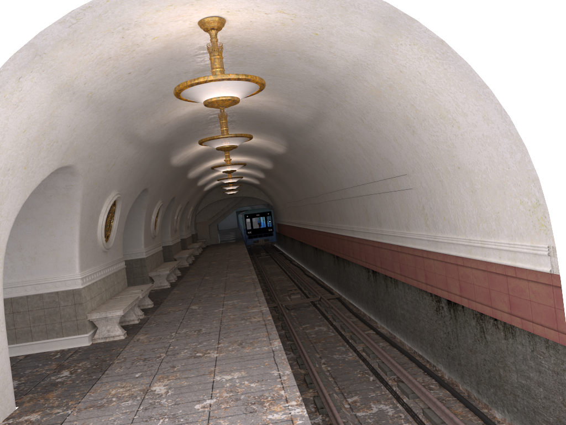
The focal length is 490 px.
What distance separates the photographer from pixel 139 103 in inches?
287

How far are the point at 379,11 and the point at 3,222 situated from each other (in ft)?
14.9

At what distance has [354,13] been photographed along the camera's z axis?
477 centimetres

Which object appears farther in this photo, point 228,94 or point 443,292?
point 443,292

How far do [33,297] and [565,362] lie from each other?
772 cm

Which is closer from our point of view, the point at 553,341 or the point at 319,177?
the point at 553,341

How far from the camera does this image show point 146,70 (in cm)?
622

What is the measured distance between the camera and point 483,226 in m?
5.74

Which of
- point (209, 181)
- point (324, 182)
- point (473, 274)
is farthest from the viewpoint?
point (209, 181)

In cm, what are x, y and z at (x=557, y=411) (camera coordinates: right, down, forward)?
(278, 202, 497)

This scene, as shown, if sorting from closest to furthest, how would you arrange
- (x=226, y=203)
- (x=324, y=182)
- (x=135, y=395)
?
(x=135, y=395) < (x=324, y=182) < (x=226, y=203)

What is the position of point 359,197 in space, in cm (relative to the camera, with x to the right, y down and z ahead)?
(169, -32, 1084)

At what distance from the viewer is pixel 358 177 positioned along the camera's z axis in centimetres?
1018

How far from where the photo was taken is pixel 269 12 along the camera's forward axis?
5.19 metres

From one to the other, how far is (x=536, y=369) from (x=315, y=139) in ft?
21.8

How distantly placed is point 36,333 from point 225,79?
19.3ft

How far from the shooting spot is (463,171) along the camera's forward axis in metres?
5.81

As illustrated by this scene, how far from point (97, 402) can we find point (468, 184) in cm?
493

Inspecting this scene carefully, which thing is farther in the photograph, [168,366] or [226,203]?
[226,203]

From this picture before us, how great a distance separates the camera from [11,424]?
5.10m

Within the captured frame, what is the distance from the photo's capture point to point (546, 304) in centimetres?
476

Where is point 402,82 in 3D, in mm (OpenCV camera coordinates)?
(1377, -1492, 5642)

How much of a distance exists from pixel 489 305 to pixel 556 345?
1.07m
